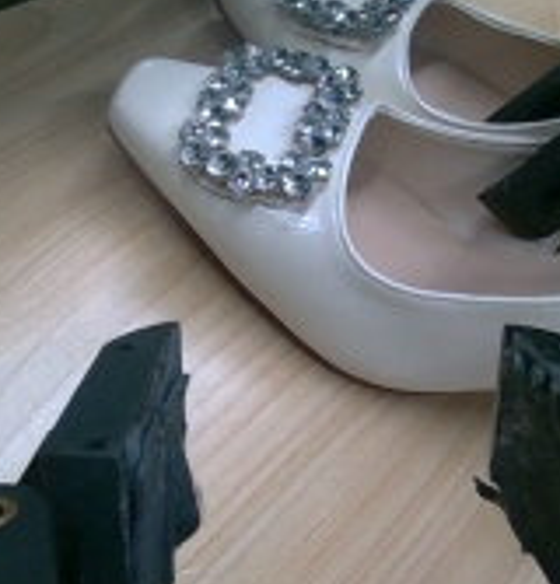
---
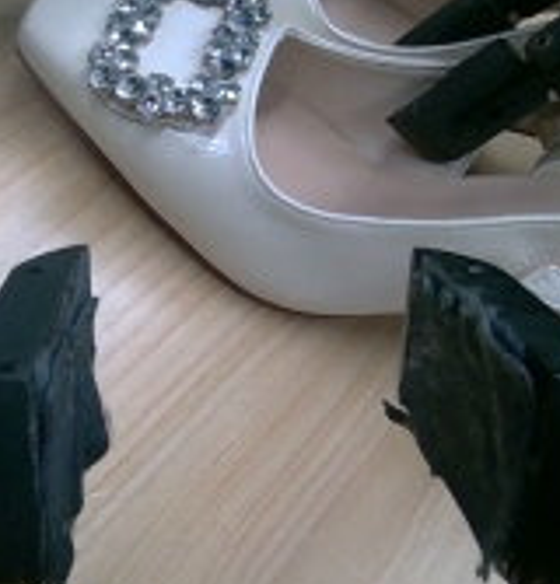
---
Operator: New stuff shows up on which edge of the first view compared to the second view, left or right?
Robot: Left
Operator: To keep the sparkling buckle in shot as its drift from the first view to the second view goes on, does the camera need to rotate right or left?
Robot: Left
